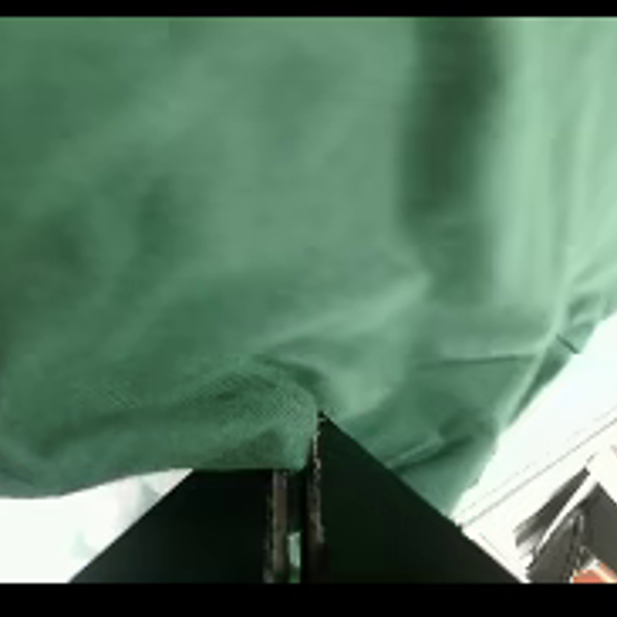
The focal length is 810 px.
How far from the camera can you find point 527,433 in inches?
16.31

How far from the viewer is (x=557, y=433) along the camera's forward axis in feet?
1.548

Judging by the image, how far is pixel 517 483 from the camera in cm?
47.2

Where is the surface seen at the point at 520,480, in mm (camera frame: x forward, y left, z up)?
(474, -124, -101)

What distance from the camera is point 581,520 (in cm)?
60.9

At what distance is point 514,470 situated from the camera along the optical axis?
45.0 cm

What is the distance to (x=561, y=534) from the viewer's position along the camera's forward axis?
0.612 m

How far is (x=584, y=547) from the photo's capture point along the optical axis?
2.003 ft

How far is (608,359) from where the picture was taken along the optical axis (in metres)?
0.441

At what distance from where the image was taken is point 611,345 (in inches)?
16.76
